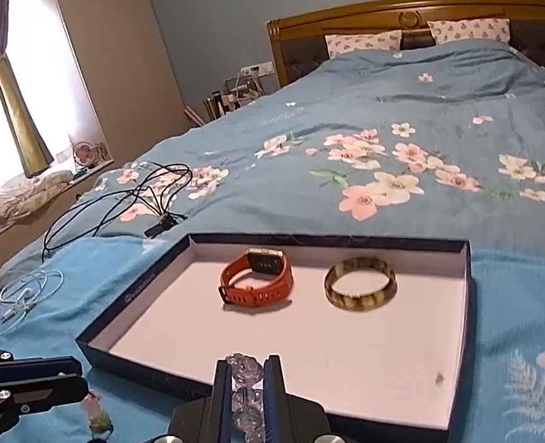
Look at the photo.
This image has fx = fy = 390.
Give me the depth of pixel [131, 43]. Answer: It's 2.56m away.
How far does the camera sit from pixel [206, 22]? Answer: The depth is 2.57m.
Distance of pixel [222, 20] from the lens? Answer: Close to 2.52m.
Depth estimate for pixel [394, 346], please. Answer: Its depth is about 0.26m.
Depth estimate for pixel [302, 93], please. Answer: Looks like 1.71m.
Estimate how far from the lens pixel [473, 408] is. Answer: The depth is 0.20m.
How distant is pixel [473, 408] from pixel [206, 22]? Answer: 2.90m
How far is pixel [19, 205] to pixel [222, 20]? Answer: Estimated: 1.81m.
